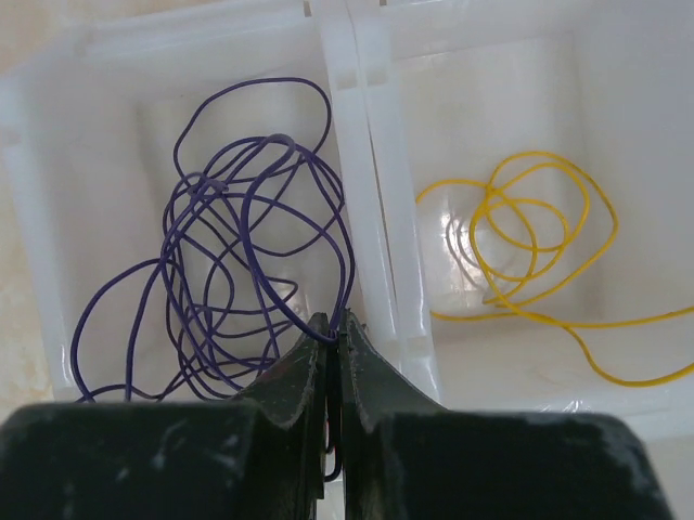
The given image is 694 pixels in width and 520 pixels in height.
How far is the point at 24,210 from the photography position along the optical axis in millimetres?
139

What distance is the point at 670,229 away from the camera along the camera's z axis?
160 mm

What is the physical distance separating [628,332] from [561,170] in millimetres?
83

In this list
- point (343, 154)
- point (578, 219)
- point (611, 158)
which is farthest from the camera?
point (578, 219)

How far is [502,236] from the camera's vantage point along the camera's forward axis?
21.1 centimetres

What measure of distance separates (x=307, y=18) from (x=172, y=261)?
0.124 metres

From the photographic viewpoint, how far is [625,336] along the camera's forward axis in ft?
0.544

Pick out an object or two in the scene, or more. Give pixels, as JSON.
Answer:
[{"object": "purple cable", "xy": [218, 232]}, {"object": "clear tray", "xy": [363, 163]}, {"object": "yellow cable", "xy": [493, 232]}]

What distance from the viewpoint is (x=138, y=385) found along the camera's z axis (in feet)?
0.568

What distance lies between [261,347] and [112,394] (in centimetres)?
7.6

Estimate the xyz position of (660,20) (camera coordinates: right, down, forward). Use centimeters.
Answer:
(10.9, -8.5, 14.7)

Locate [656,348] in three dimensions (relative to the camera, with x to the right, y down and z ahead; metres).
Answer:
(0.113, 0.031, 0.153)

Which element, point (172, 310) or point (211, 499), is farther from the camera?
point (172, 310)

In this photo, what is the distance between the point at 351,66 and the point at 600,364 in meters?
0.136

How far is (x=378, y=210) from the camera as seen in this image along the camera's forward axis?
13.5cm

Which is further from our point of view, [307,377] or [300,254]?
[300,254]

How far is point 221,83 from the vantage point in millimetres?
197

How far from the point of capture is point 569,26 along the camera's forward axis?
7.51 inches
